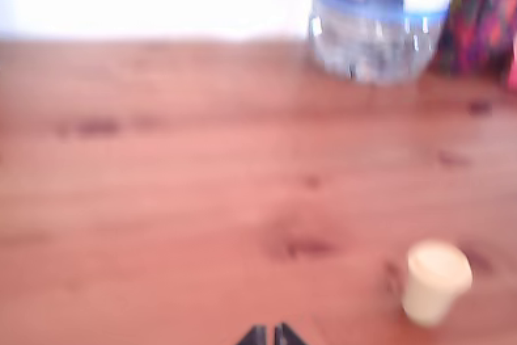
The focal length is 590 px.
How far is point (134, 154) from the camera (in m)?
0.493
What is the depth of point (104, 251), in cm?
38.9
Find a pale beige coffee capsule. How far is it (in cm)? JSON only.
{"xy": [440, 278], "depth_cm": 34.2}
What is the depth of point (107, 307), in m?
0.348
